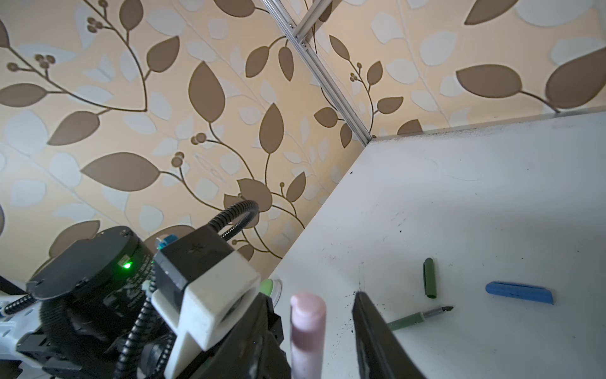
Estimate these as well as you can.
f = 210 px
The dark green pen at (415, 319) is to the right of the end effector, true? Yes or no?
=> yes
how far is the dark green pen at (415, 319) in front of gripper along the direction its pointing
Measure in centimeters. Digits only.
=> 13.0
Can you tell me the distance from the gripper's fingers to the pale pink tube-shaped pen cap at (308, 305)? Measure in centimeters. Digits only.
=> 1.7
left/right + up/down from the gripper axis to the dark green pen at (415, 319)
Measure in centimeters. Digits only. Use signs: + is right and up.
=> 15.5, -21.6
